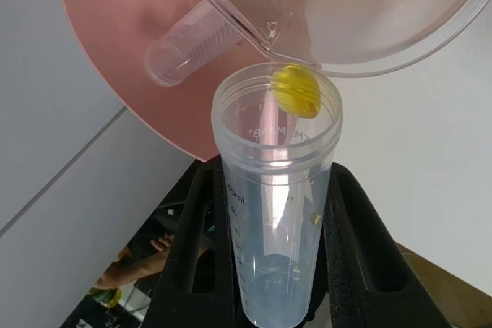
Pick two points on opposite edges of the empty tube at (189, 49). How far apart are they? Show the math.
Actual size ≈ 2.9 cm
Edges: (170, 28), (203, 65)
Size in the image = sqrt((203 - 170)^2 + (65 - 28)^2) = 50 px
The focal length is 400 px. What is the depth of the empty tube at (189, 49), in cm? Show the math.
Depth = focal length * actual size / size in the image = 400 * 2.9 / 50 = 23.2 cm
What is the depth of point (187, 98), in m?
0.281
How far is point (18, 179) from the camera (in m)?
0.350
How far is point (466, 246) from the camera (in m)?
0.312
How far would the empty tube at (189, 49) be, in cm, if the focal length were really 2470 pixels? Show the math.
Depth = focal length * actual size / size in the image = 2470 * 2.9 / 50 = 143.3 cm
